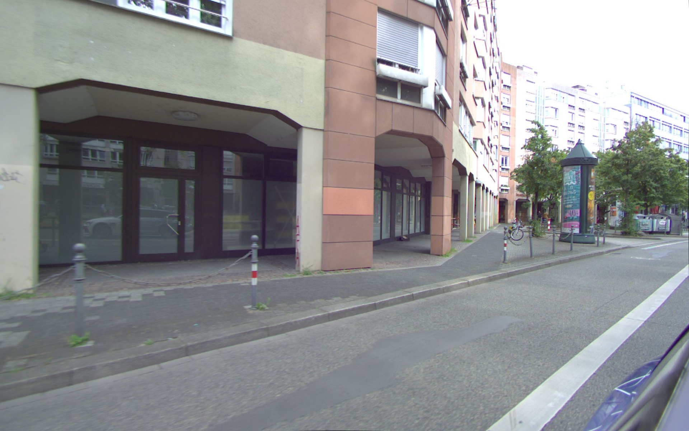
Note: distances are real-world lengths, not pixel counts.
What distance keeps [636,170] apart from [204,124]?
3018 centimetres

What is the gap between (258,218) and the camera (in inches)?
403

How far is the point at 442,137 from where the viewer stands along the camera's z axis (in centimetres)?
1057

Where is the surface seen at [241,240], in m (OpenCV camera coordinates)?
(-2.77, 0.77, 9.98)

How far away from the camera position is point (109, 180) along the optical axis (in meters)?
8.43

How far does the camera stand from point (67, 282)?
6.40 meters

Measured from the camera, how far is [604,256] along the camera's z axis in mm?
13479

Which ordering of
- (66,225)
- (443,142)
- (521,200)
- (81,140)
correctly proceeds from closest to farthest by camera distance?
(66,225) → (81,140) → (443,142) → (521,200)

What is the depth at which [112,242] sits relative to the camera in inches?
333

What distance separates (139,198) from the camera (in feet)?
28.6

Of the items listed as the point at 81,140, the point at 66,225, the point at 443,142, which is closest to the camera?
the point at 66,225

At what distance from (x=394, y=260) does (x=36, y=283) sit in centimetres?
764

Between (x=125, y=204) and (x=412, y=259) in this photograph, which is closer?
(x=125, y=204)

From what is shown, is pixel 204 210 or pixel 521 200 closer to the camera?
pixel 204 210

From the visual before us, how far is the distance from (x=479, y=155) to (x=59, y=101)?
1982 centimetres

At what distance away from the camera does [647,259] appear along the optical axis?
40.5 feet

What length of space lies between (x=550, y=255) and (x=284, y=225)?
29.6ft

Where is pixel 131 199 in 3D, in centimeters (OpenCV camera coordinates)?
(-504, -28, 860)

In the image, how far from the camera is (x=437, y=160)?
11.5 meters

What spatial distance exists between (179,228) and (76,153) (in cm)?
532

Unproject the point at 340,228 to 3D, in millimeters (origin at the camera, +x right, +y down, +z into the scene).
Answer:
(3, 392, 8235)

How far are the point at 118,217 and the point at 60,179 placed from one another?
1.39 m
